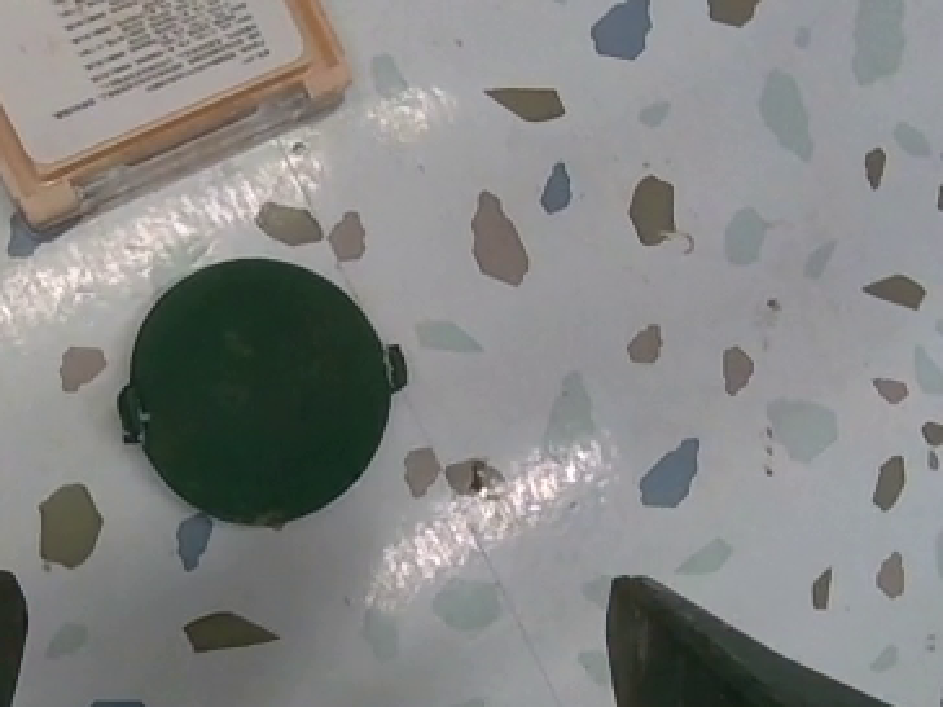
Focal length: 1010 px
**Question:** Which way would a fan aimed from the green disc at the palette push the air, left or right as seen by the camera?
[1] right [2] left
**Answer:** [2] left

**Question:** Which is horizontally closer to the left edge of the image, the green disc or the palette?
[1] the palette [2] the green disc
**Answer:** [1] the palette

